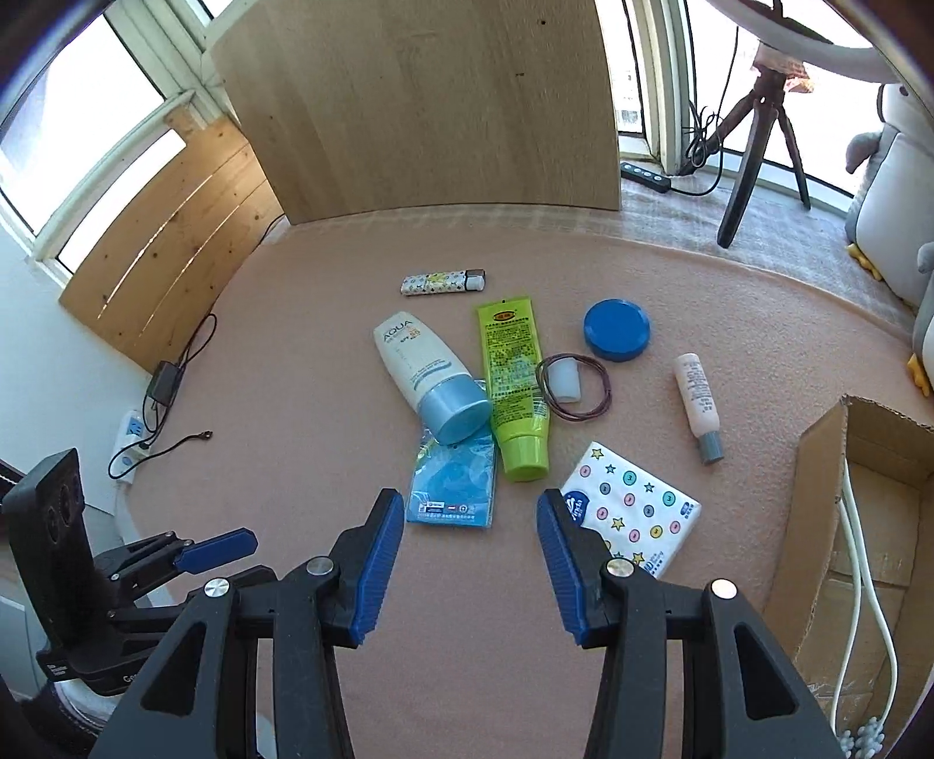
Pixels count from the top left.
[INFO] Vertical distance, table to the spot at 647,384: 0.000 m
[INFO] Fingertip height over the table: 0.098 m
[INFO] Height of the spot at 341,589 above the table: 0.153 m
